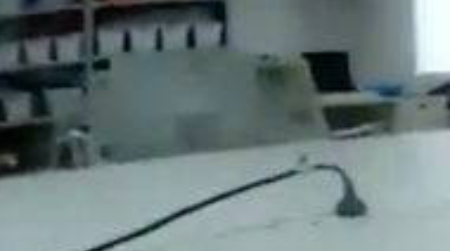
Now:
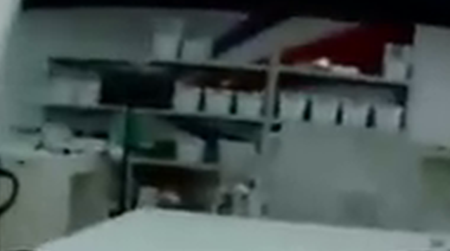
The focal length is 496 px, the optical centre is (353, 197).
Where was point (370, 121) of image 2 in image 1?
[191, 42]
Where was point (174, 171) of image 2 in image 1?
[7, 132]
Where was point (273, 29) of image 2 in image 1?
out of view
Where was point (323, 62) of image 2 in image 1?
out of view
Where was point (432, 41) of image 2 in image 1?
out of view
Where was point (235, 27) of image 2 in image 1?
out of view
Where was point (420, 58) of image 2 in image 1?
out of view
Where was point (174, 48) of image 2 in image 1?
out of view
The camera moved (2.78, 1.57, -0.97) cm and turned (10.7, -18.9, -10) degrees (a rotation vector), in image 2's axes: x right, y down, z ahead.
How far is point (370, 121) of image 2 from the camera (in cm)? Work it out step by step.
Match in image 1: (191, 42)
Lens distortion: too large to triangulate
Depth by eye: about 522.4 cm
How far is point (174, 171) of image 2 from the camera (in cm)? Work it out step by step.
Match in image 1: (7, 132)
Lens distortion: too large to triangulate
Depth by eye: about 504.6 cm
